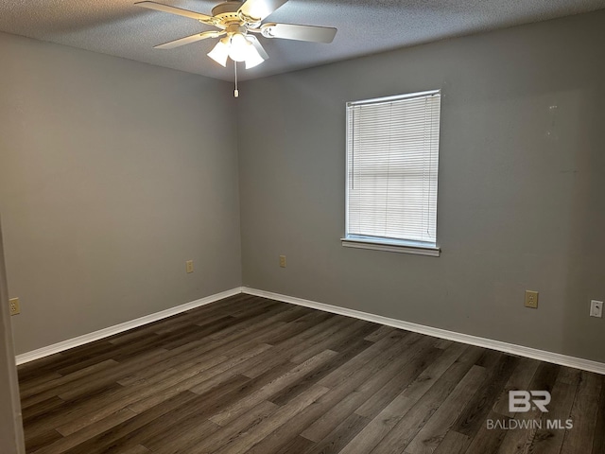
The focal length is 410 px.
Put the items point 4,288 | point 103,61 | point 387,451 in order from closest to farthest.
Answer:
point 4,288
point 387,451
point 103,61

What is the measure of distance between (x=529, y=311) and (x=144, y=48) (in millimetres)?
3560

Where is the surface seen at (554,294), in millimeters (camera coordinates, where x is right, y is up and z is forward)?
(1789, -480, 2902)

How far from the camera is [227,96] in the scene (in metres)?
4.40

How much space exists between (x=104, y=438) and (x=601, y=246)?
322 cm

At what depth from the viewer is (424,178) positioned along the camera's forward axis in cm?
338

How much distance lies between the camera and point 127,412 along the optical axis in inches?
93.6

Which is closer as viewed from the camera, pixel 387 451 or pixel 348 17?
pixel 387 451

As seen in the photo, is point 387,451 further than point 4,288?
Yes

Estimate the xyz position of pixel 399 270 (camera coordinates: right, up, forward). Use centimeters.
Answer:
(85, -39, 359)

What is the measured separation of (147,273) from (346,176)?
2.06m

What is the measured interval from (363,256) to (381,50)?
5.86 ft

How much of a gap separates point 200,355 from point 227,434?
1048 millimetres

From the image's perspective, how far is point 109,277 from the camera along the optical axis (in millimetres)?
3514

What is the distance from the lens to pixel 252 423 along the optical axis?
2266 millimetres

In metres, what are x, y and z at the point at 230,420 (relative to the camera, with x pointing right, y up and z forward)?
(-0.41, -1.09, 2.30)

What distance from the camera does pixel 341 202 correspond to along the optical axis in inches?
153

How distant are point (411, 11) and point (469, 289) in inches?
81.7

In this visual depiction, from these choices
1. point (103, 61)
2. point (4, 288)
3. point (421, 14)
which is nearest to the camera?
point (4, 288)

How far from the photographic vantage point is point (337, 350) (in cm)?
319

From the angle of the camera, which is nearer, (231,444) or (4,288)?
(4,288)

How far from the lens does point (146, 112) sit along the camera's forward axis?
3672 millimetres

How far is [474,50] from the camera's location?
120 inches
